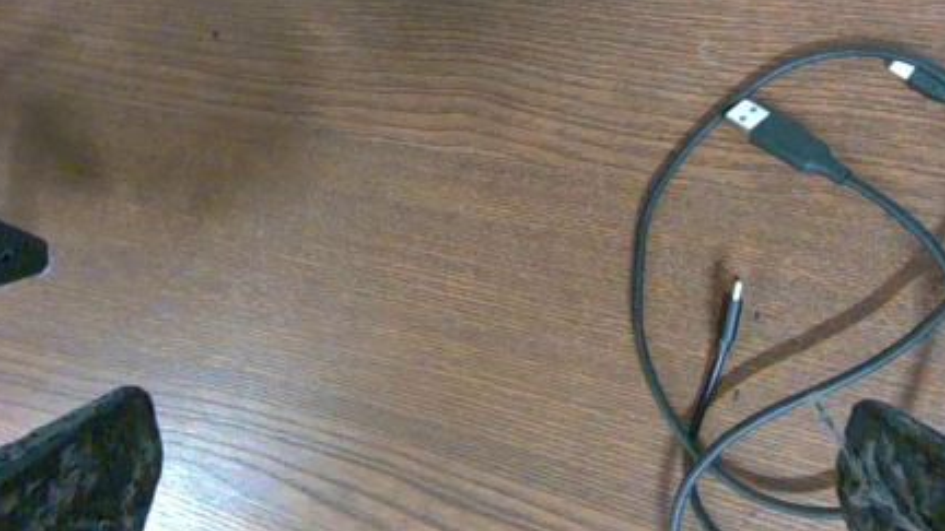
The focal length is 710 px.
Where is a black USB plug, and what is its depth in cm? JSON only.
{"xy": [782, 138], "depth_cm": 26.9}
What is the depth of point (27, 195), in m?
0.391
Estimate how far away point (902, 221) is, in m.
0.253
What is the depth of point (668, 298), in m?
0.276
